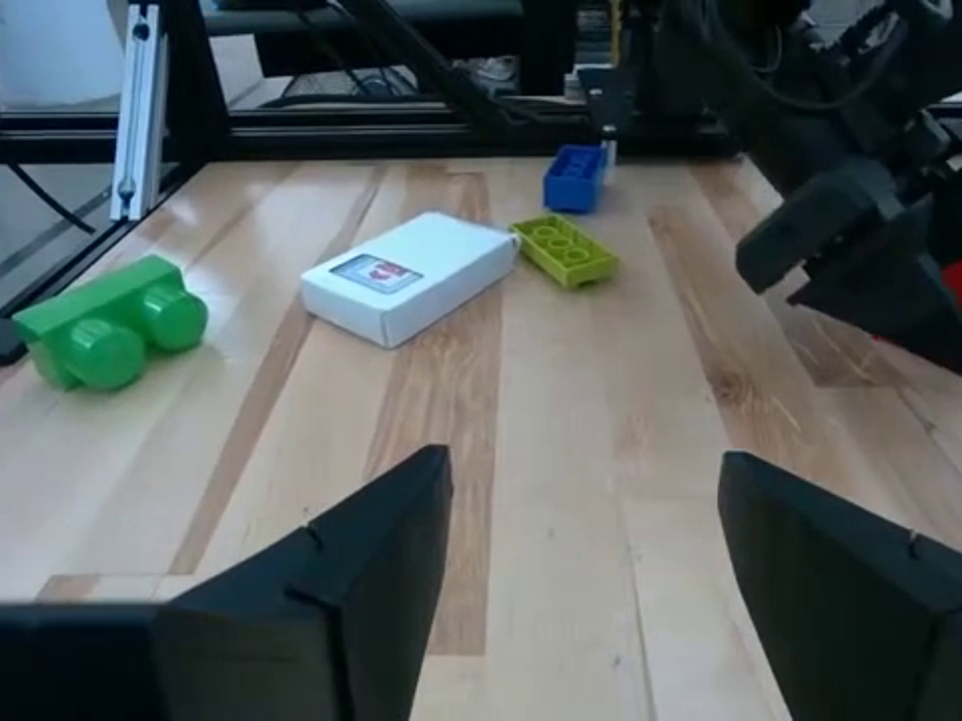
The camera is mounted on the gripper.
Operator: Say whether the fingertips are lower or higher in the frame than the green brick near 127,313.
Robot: The fingertips are lower in the frame.
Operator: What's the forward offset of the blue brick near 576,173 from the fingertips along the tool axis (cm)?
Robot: 33.1 cm along the approach axis.
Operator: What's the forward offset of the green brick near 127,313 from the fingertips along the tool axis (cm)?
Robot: 17.1 cm along the approach axis.
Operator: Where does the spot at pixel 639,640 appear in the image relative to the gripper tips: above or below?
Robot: In the image, the spot at pixel 639,640 is below the gripper tips.
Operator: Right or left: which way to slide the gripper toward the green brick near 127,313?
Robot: The answer is left.
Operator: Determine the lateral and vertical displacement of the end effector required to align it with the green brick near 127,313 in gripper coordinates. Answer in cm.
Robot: The gripper should go 18.1 cm to the left and 2.2 cm down.
